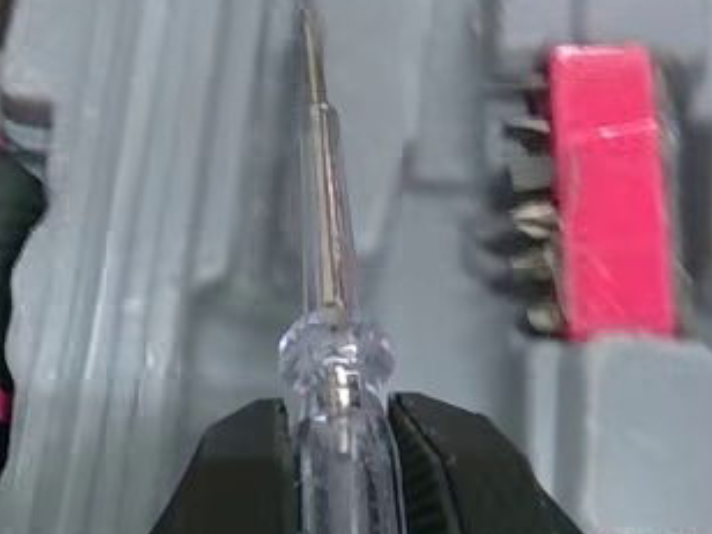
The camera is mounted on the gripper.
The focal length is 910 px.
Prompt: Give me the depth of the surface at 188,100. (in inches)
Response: 5.6 inches

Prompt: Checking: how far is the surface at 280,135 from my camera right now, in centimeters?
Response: 14.8 centimeters

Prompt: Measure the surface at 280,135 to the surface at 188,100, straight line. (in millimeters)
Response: 16 millimeters

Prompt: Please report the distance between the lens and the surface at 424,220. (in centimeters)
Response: 14.8 centimeters

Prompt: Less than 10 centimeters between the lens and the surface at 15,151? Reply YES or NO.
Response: NO

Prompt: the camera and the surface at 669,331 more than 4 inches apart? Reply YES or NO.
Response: YES

